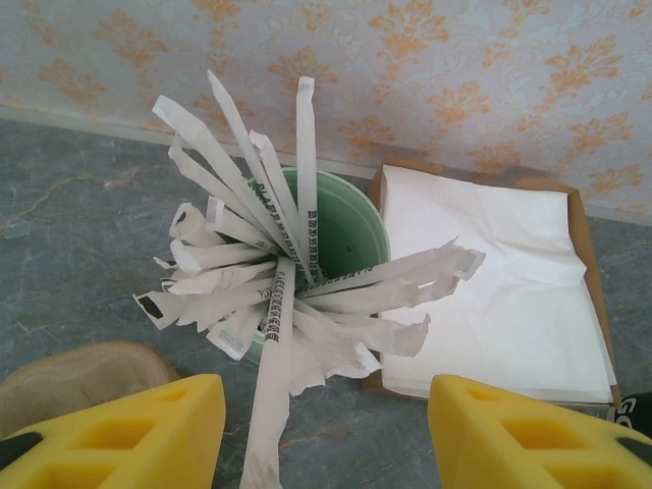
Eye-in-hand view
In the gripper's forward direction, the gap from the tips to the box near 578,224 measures thirty centimetres.
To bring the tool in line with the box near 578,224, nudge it right.
